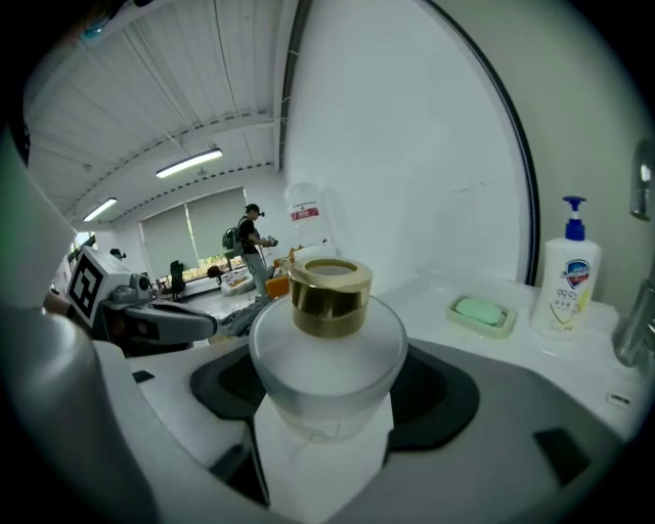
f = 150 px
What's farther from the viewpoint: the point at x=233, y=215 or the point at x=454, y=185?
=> The point at x=233, y=215 lies farther out.
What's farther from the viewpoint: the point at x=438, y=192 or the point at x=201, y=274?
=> The point at x=201, y=274 lies farther out.
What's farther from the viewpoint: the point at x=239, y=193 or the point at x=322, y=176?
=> The point at x=239, y=193 lies farther out.
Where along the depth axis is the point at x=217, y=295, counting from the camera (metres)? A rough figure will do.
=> Around 3.2 m.
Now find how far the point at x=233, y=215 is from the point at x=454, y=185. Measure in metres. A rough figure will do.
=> Just about 4.5 m.
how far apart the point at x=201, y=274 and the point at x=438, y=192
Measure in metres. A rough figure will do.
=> Around 5.0 m, point to point.
